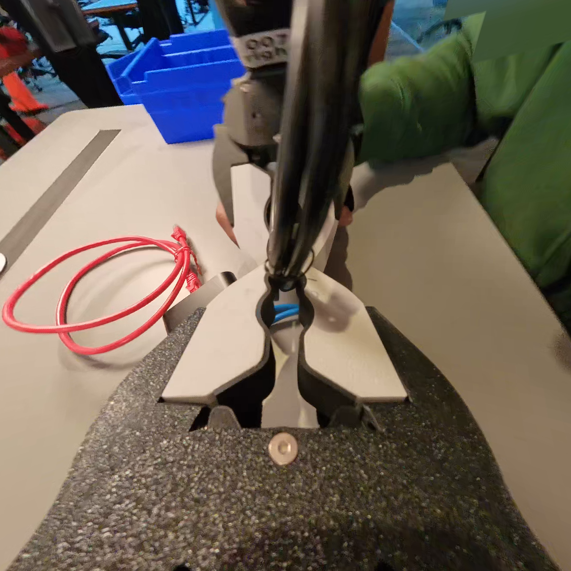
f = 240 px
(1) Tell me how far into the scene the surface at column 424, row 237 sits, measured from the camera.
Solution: I'd estimate 0.26 m.
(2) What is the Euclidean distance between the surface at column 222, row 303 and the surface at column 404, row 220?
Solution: It comes to 0.26 m.
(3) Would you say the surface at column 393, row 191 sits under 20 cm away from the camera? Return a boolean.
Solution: False
